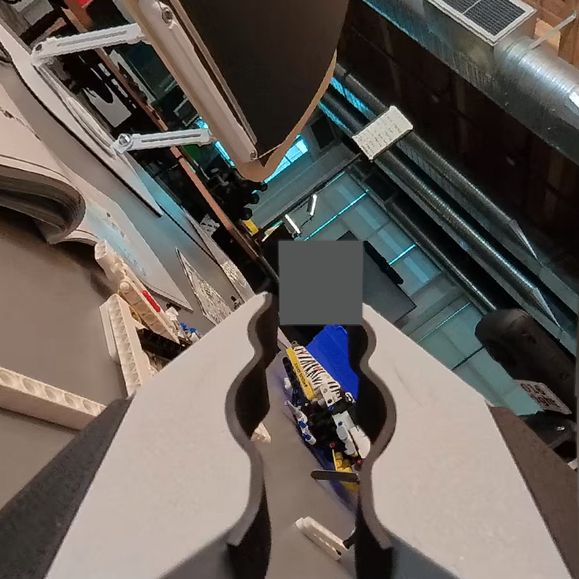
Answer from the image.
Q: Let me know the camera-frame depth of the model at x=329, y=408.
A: 487 mm
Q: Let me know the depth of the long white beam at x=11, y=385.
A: 147 mm
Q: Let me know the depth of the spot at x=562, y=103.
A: 3016 mm
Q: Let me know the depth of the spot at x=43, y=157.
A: 251 mm
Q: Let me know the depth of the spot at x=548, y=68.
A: 3095 mm
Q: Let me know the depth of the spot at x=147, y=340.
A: 256 mm
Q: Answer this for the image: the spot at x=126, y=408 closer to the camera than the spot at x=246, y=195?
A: yes
